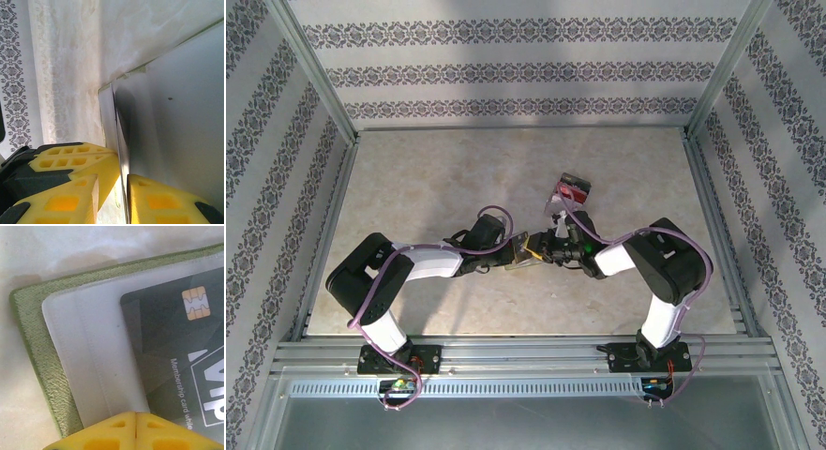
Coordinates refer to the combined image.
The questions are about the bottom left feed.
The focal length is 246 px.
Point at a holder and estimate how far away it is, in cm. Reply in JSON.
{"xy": [32, 340], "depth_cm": 8.2}
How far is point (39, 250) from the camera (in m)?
0.084
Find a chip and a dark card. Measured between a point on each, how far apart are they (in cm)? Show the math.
Chip: pixel (196, 302), depth ≈ 9.5 cm
Dark card: pixel (188, 365), depth ≈ 9.4 cm
Gap across the image ≈ 2.4 cm
Depth gap = 9.5 - 9.4 = 0.1 cm
Straight-line distance = √(gap across the image² + depth gap²) = √(2.4² + 0.1²) = 2.4 cm
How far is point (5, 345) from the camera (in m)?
0.078
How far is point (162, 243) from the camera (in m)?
0.107
